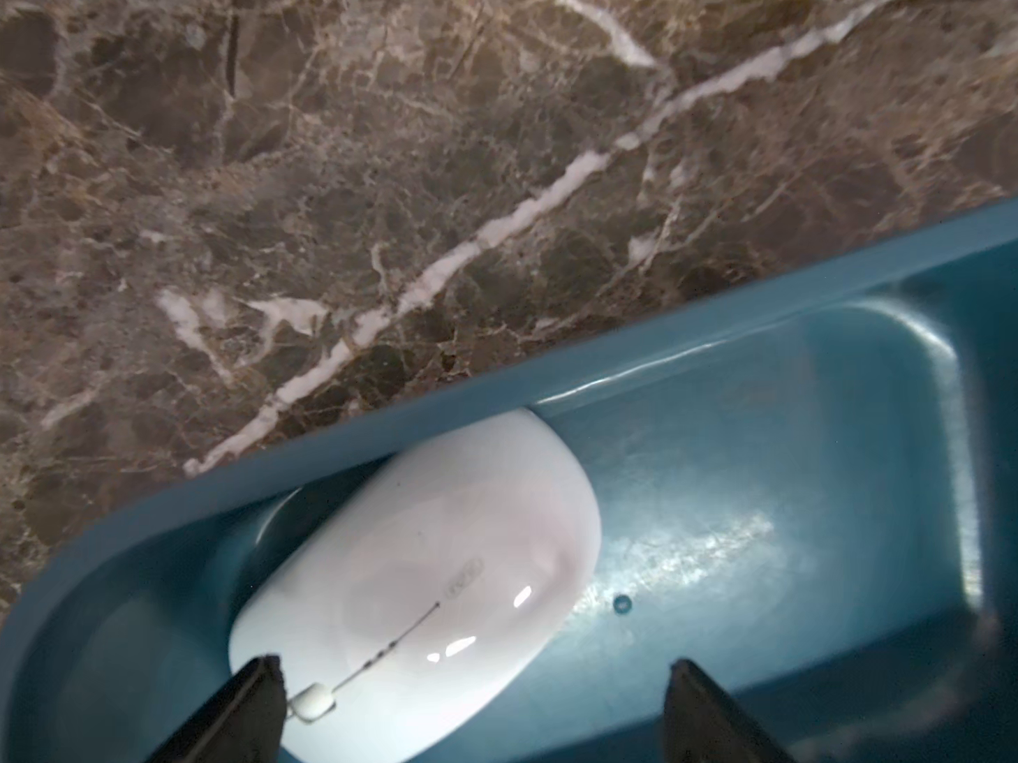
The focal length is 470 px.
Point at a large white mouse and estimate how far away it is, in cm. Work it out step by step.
Location: (440, 577)
Edge pixels: (341, 508), (508, 682)
Span in the image = sqrt((508 - 341)**2 + (682 - 508)**2) = 241 px
Actual span ~ 5.6 cm
Distance = focal length * actual span / span in the image = 470 * 5.6 / 241 = 10.9 cm
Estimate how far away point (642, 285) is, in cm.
13.0
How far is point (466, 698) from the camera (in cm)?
11.2
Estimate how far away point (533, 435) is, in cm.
11.5
